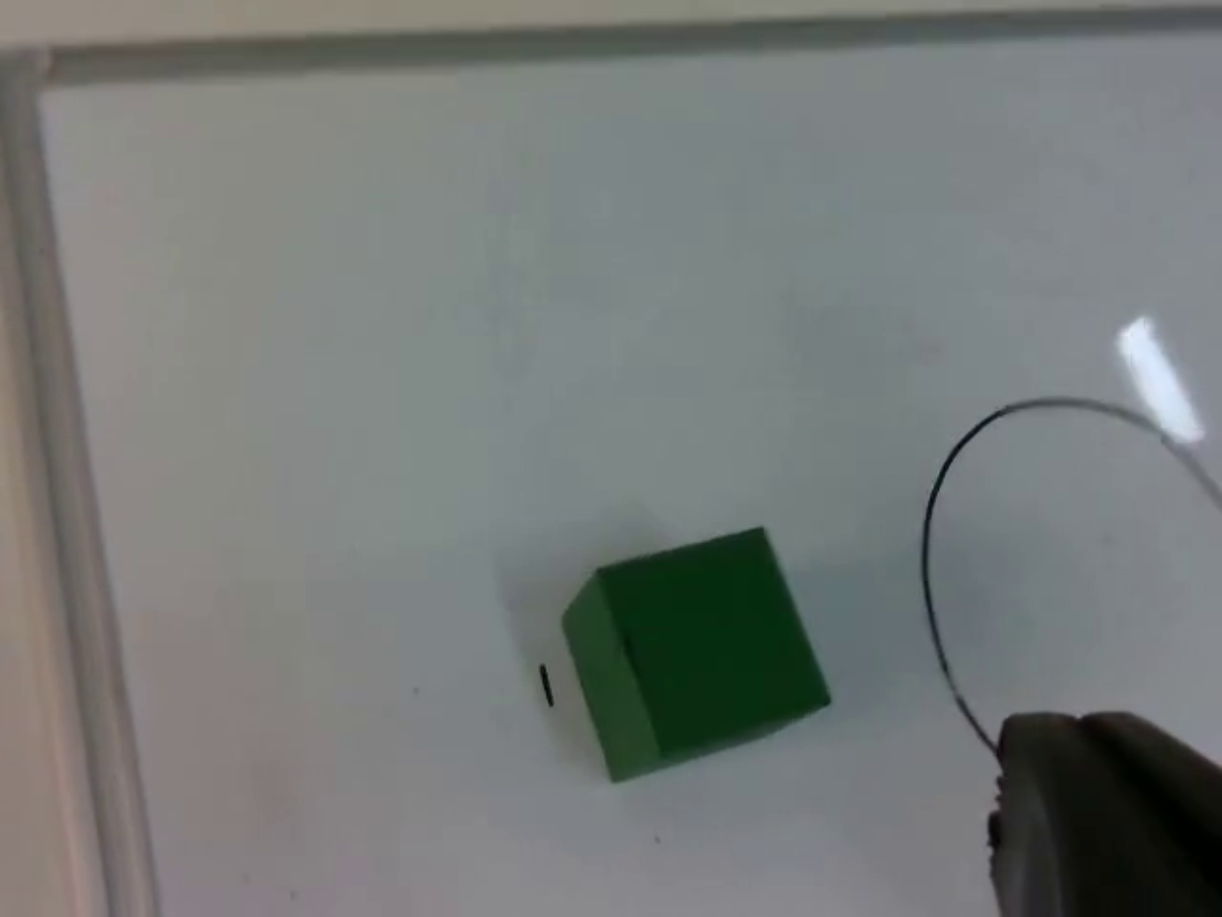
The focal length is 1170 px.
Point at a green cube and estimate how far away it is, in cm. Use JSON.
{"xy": [697, 652], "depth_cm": 29.2}
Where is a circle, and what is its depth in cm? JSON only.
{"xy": [927, 575], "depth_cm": 37.8}
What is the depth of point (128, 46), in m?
0.394
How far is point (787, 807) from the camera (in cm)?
33.3
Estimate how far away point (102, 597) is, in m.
0.312
